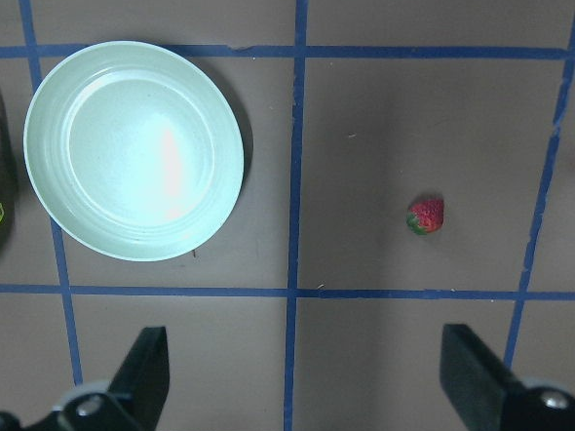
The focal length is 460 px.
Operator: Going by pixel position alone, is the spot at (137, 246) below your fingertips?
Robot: No.
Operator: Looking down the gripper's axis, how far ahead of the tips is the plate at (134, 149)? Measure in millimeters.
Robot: 276 mm.
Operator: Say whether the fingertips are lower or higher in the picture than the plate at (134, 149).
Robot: Lower.
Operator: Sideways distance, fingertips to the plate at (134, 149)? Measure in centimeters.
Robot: Left: 14.5 cm.
